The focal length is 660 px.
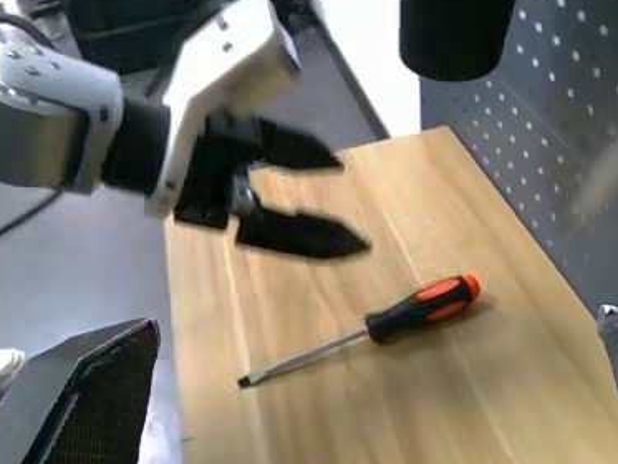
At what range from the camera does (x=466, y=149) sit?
2.049ft

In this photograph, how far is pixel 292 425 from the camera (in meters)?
0.406

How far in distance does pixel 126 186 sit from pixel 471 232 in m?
0.291

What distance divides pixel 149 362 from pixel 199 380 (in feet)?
1.202

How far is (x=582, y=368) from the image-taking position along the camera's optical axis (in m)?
0.406

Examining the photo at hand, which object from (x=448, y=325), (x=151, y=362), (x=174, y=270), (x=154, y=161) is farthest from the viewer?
(x=174, y=270)

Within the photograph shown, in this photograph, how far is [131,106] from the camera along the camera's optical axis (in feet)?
1.096

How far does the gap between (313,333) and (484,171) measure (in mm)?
237

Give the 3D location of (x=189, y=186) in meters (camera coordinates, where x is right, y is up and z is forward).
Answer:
(-0.062, 0.023, 0.346)

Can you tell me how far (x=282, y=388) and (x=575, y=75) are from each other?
10.64 inches

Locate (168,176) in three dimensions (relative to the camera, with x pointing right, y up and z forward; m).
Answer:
(-0.070, 0.027, 0.333)

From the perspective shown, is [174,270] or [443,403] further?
[174,270]

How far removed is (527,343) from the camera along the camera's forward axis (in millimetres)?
429

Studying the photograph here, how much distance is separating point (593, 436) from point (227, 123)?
270mm

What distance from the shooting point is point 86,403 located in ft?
0.241

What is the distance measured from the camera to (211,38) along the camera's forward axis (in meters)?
0.335

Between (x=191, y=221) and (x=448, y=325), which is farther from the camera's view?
(x=448, y=325)

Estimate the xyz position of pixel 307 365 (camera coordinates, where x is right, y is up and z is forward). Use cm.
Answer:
(-0.1, -9.2, 44.5)

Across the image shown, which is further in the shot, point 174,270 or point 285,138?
point 174,270

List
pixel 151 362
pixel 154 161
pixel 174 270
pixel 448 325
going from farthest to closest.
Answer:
pixel 174 270 > pixel 448 325 > pixel 154 161 > pixel 151 362

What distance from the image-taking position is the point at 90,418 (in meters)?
0.074

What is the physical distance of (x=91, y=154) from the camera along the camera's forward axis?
32.4 cm

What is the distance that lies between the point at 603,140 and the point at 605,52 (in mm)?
51
